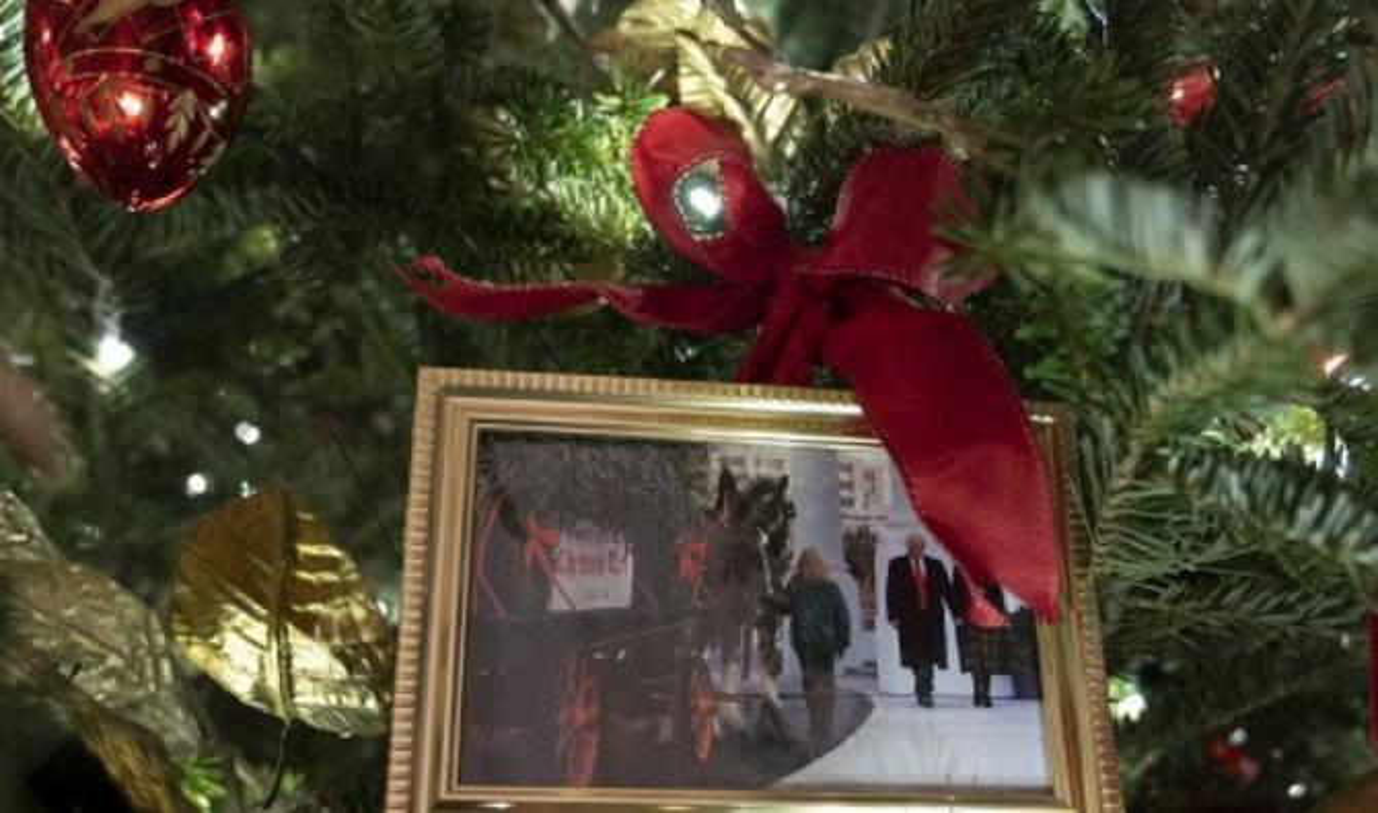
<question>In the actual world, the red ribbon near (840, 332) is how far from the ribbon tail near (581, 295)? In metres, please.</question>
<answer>0.073 metres</answer>
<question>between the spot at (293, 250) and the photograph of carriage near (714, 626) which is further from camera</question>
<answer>the spot at (293, 250)</answer>
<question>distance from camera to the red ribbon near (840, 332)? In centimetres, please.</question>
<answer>48.1 centimetres</answer>
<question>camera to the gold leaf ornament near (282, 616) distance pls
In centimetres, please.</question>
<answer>49.5 centimetres</answer>
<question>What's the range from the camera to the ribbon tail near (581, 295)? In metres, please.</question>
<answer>0.510 metres</answer>
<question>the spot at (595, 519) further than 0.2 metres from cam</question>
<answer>yep</answer>
